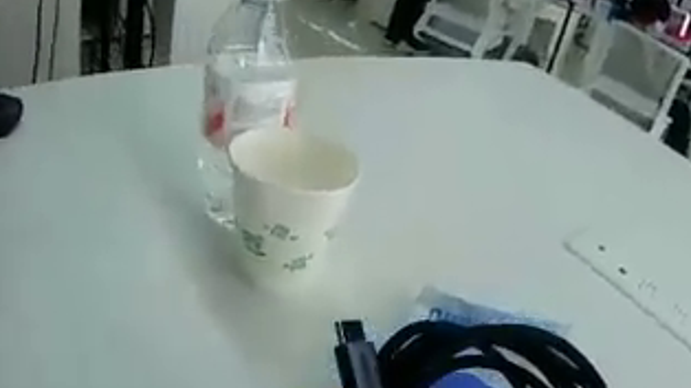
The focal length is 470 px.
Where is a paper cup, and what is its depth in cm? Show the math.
Position in the image: (267, 155)
Edge pixels: (291, 132), (303, 281)
Size in pixels = √((303 - 291)² + (281 - 132)²) = 149 px
Real size ≈ 9.1 cm
Depth = focal length · real size / size in pixels = 470 · 9.1 / 149 = 28.7 cm
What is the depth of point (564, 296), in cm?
34.6
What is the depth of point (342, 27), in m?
3.883
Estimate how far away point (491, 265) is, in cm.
35.9
